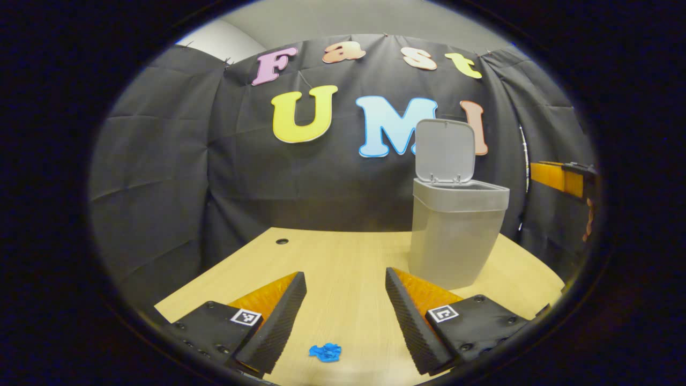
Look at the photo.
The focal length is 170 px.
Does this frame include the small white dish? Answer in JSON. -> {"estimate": false}
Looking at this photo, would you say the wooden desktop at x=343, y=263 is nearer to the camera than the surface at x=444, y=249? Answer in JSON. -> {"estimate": false}
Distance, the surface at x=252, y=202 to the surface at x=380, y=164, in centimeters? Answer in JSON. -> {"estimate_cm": 76.0}
